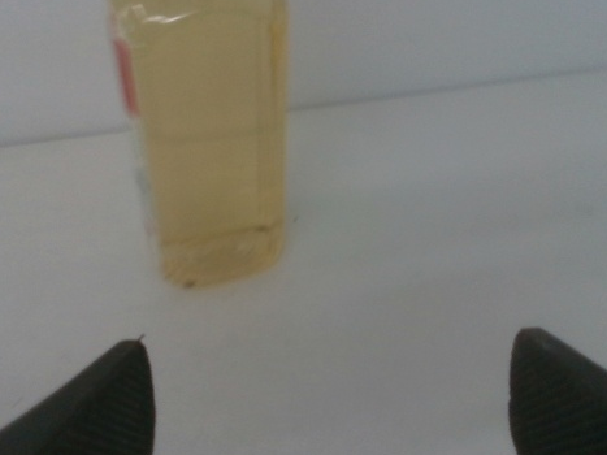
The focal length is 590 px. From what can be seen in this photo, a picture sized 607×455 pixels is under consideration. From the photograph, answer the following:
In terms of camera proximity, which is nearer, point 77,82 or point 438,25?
point 77,82

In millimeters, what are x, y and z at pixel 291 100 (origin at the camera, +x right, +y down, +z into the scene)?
(-8, -85, 394)

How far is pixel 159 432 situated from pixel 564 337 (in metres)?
0.18

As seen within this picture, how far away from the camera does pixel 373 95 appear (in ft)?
1.34

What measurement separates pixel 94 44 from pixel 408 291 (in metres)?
0.22

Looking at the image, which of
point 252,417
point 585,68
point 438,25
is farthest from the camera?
point 585,68

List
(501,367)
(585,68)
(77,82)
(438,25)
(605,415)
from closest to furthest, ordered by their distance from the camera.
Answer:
1. (605,415)
2. (501,367)
3. (77,82)
4. (438,25)
5. (585,68)

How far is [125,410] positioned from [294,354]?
0.519 ft

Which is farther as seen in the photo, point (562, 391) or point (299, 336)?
point (299, 336)

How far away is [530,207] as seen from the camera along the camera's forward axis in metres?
0.34

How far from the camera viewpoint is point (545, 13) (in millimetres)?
410

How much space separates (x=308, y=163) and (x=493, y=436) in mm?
207

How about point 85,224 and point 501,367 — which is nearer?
point 501,367

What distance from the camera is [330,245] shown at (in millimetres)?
316

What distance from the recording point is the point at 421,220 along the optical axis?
1.096 feet

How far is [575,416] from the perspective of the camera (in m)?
0.09

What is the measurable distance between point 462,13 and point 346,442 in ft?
0.96

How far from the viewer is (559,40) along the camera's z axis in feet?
1.40

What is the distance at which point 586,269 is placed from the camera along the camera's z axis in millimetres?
304

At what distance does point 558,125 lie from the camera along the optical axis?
1.386 ft

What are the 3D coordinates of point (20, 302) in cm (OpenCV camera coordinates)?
(-12.6, 3.3, 26.5)

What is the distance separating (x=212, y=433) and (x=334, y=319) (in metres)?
0.08

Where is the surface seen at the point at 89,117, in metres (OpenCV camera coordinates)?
(-0.130, -0.067, 0.361)
